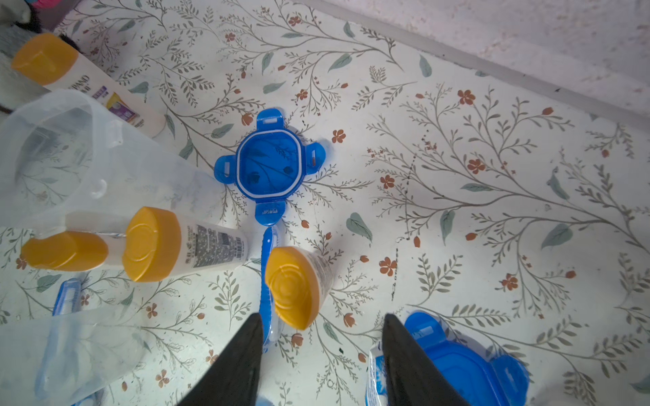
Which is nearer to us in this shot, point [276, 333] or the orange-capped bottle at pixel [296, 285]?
orange-capped bottle at pixel [296, 285]

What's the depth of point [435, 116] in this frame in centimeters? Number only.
25.4

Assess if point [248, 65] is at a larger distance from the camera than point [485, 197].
Yep

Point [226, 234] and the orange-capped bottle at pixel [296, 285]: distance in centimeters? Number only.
11.8

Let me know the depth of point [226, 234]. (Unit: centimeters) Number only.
20.7

